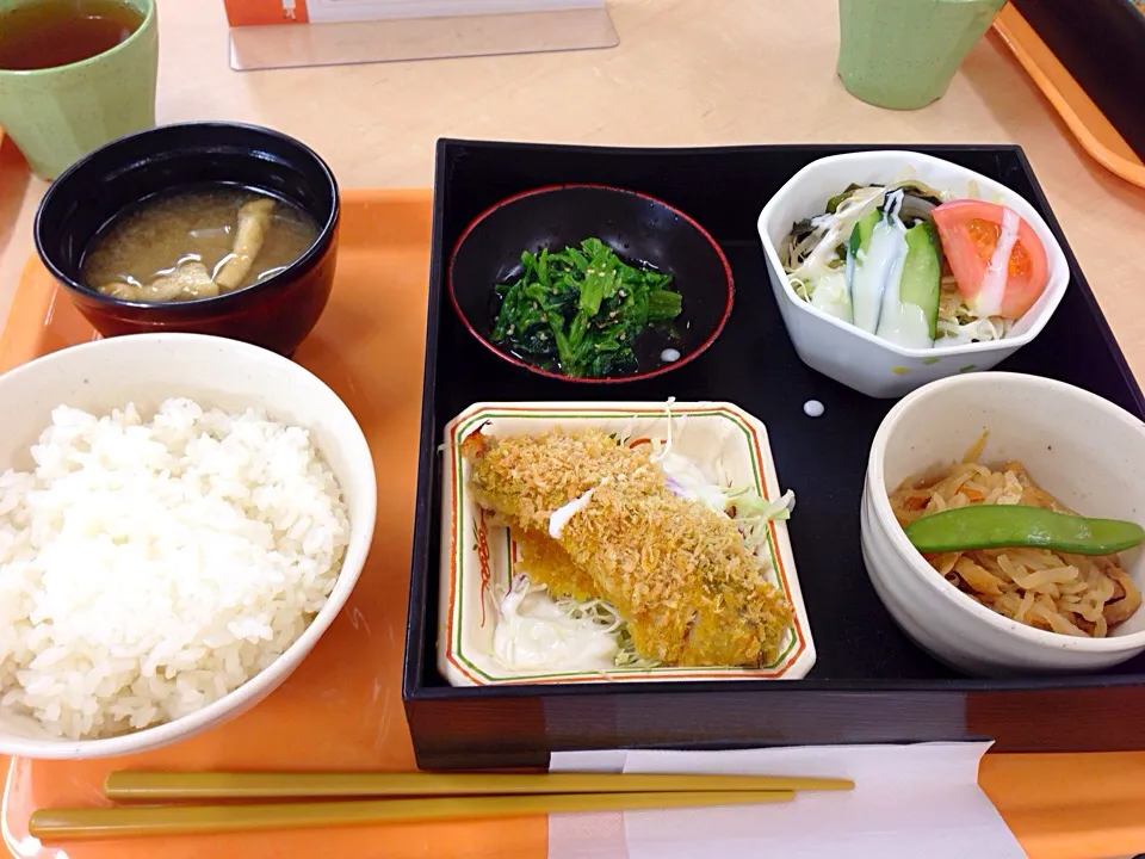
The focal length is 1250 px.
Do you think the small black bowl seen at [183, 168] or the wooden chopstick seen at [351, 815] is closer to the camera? wooden chopstick
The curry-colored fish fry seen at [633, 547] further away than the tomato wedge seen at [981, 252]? no
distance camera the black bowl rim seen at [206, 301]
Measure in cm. 41.2
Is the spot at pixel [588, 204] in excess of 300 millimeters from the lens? yes
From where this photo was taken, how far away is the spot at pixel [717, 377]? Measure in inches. 19.0
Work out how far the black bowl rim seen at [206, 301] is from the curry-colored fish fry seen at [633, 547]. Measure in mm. 162
